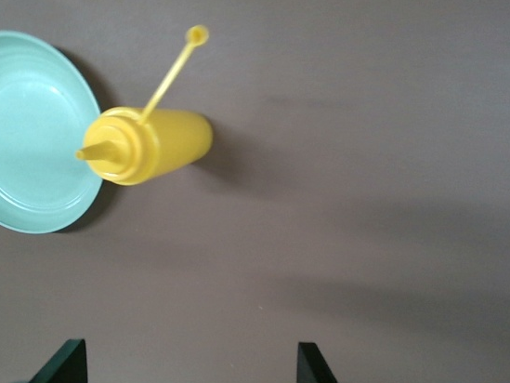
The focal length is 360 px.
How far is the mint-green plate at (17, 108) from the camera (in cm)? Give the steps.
True size ≈ 19.9 cm
Edges: (14, 31), (20, 230)
Apparent size = sqrt((20 - 14)^2 + (230 - 31)^2) = 199 px
Depth = focal length * true size / apparent size = 360 * 19.9 / 199 = 36.0 cm
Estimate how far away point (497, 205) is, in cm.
30.9
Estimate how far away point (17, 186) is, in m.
0.401
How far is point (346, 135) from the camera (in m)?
0.319
